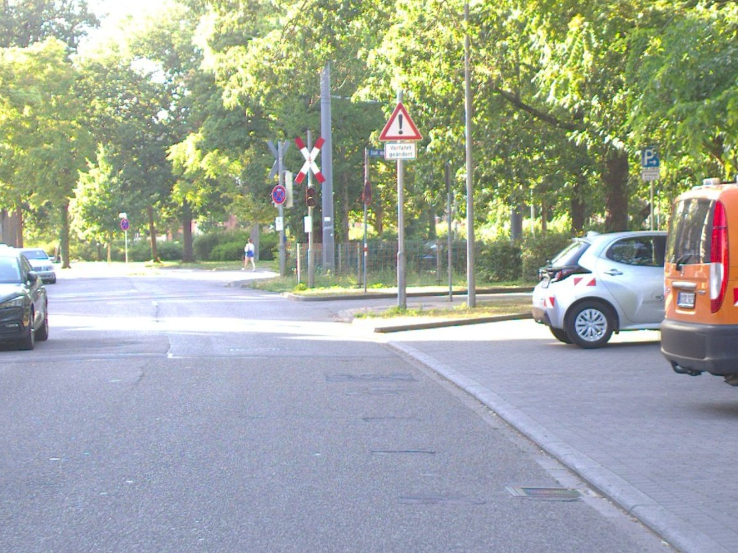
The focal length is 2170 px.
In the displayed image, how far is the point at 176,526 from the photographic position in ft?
38.9

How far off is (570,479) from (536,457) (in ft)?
4.15

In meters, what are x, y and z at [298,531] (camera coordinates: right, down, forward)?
(-0.38, 1.36, 11.63)

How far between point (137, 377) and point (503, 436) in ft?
25.6

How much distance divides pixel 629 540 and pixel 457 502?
70.5 inches

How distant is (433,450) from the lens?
16217mm

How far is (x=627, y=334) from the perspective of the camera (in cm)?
2809

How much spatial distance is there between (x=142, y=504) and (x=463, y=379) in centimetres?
1158

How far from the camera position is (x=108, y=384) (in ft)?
76.8

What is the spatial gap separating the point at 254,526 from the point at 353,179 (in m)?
60.0

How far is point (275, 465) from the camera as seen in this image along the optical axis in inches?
592

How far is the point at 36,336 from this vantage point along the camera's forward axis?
3084 centimetres

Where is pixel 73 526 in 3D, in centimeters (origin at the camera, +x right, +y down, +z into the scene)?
(-161, 136, 1183)

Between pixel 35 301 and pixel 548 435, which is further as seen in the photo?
pixel 35 301

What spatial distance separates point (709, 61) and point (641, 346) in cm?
379

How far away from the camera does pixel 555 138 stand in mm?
57010

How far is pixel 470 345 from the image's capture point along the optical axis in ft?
98.3

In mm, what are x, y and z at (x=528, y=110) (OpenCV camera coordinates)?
(4099, -4235, 55771)

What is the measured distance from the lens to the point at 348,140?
69.2 m
